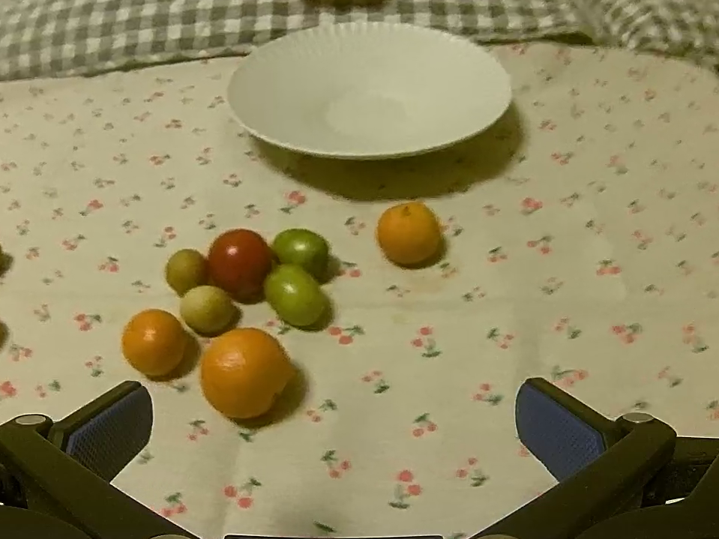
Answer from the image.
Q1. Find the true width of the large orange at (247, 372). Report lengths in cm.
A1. ~4.0 cm

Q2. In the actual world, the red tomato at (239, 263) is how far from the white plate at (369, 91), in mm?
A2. ~228 mm

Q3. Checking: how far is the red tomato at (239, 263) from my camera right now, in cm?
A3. ~29.4 cm

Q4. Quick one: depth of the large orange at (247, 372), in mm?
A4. ~238 mm

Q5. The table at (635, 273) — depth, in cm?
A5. ~29.9 cm

